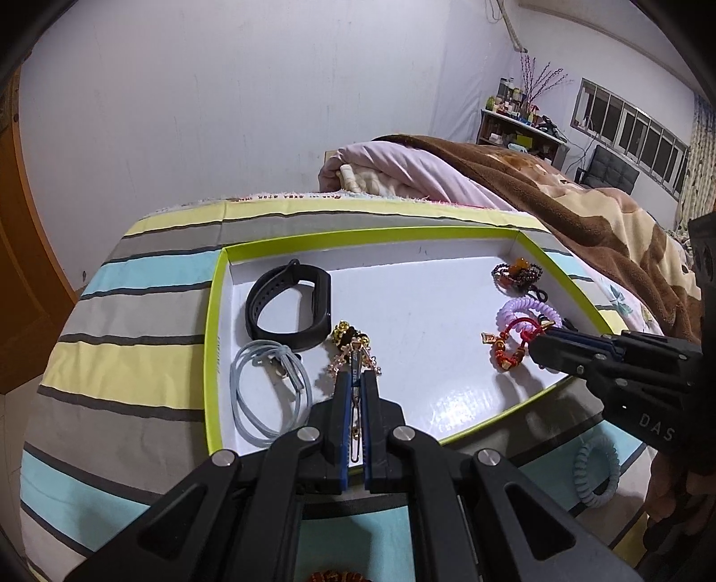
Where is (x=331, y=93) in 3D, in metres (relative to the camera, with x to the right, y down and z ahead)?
(-0.103, -0.973, 0.971)

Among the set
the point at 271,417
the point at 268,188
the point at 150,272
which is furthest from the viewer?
the point at 268,188

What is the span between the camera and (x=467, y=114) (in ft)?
5.179

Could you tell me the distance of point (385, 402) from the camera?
97 millimetres

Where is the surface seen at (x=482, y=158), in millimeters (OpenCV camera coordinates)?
(316, -366, 551)

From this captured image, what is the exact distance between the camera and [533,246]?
22.7 cm

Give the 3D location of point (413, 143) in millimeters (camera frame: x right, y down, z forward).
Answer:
(136, -375, 540)

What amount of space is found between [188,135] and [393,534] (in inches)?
46.32

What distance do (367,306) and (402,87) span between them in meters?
1.567

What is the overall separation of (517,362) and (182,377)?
20.9 cm

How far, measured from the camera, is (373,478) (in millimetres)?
64

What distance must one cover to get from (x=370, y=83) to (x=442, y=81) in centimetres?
61.4

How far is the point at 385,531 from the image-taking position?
0.093 meters

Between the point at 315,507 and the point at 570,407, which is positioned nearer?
the point at 315,507

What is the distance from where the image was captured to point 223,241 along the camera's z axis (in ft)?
0.754

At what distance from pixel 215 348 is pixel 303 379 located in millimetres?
48

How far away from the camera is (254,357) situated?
147 millimetres

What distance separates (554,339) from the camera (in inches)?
5.17

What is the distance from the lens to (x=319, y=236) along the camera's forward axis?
19.1 cm

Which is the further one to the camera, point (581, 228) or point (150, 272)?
point (581, 228)

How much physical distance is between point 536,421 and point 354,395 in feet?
0.392

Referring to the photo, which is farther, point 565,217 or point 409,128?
point 409,128

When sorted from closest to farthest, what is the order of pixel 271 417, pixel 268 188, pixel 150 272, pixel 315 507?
pixel 315 507
pixel 271 417
pixel 150 272
pixel 268 188
